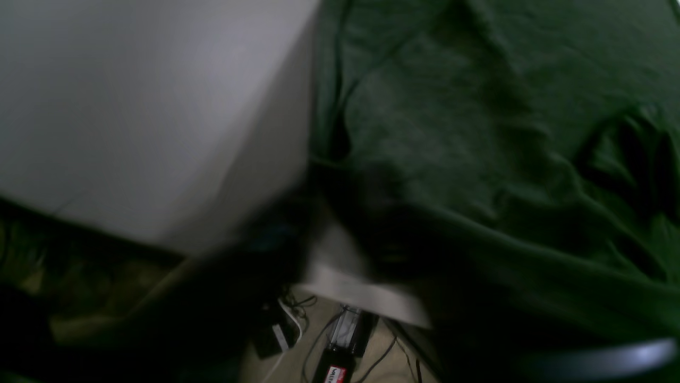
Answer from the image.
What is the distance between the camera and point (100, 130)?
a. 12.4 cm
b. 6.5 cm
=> a. 12.4 cm
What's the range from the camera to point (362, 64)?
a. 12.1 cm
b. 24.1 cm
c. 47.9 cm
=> a. 12.1 cm
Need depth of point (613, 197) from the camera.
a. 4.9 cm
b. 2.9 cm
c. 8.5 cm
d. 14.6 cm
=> d. 14.6 cm
